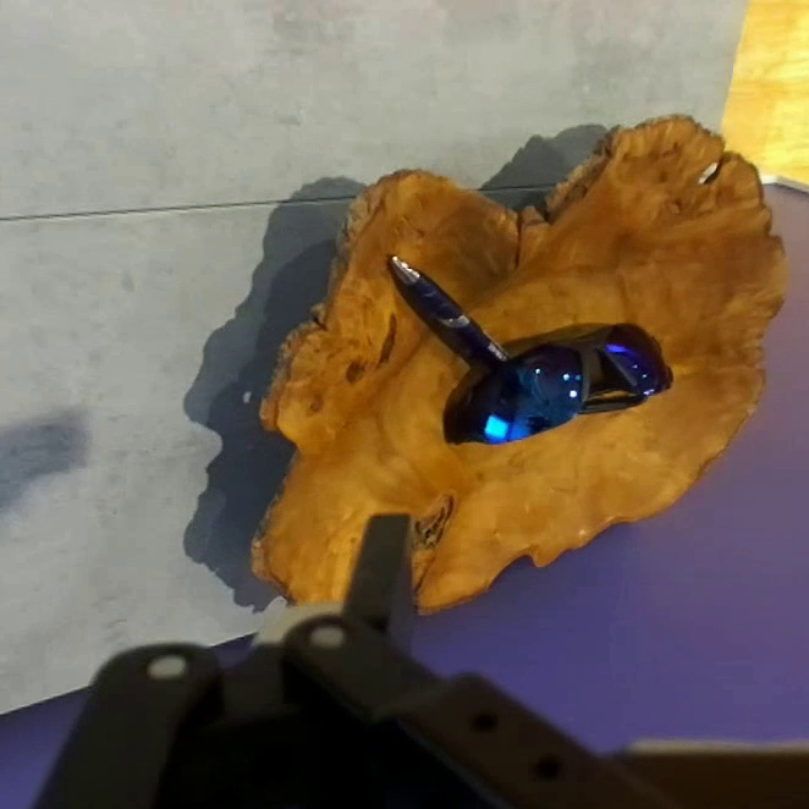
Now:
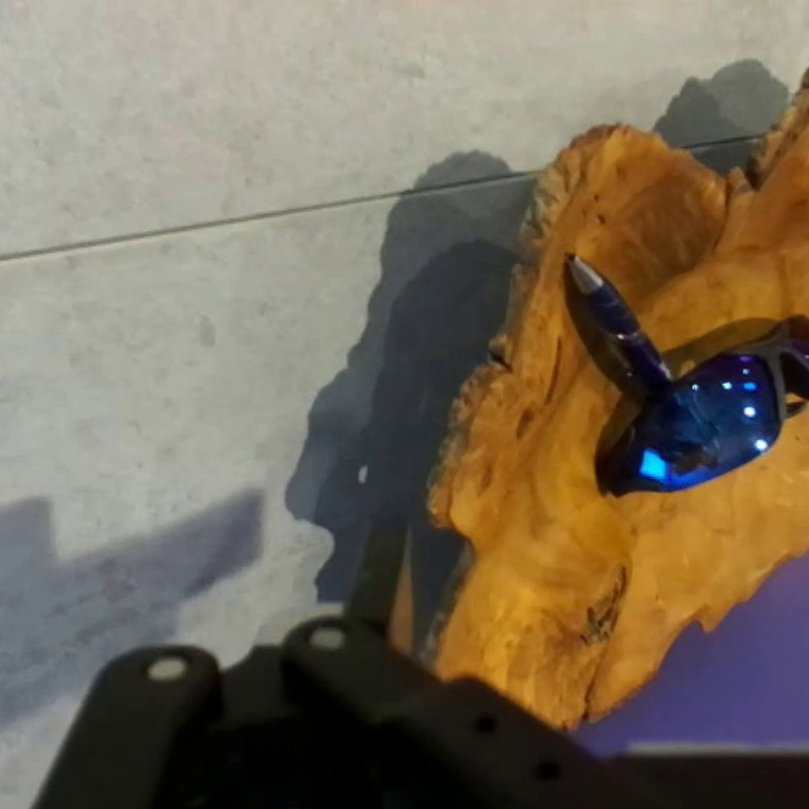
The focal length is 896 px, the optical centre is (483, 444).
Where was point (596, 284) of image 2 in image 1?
[414, 278]
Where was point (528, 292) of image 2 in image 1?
[340, 277]
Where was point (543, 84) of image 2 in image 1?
[398, 133]
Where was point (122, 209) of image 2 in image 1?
[73, 196]
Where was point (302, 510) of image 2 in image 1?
[197, 415]
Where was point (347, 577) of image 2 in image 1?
[231, 468]
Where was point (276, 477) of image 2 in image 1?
[177, 387]
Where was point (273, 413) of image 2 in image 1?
[177, 343]
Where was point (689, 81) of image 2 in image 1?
[534, 138]
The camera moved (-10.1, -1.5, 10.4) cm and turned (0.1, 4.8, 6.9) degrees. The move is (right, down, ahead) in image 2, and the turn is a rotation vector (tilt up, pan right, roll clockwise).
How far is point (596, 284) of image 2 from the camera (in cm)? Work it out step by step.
Match in image 1: (414, 278)
Lens distortion: small
Corrected for the turn = (414, 278) rotated by (-0.1, -4.8, -6.9) degrees = (318, 292)
Disparity in x = 318 − 596 = -278 px
Pixels from centre = 318 − 483 = -165 px
Depth = (focal length × move right − pixels from centre × move ahead) ÷ disparity = (896 × (-10.1) − (-165) × 10.4) ÷ (-278) = (-9049.6 − (-1716)) ÷ (-278) = -7333.6 ÷ (-278) = 26.4 cm
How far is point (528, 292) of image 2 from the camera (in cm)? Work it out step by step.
Match in image 1: (340, 277)
Lens distortion: small
Corrected for the turn = (340, 277) rotated by (-0.1, -4.8, -6.9) degrees = (243, 299)
Disparity in x = 243 − 528 = -285 px
Pixels from centre = 243 − 483 = -240 px
Depth = (focal length × move right − pixels from centre × move ahead) ÷ disparity = (896 × (-10.1) − (-240) × 10.4) ÷ (-285) = (-9049.6 − (-2496)) ÷ (-285) = -6553.6 ÷ (-285) = 23.0 cm
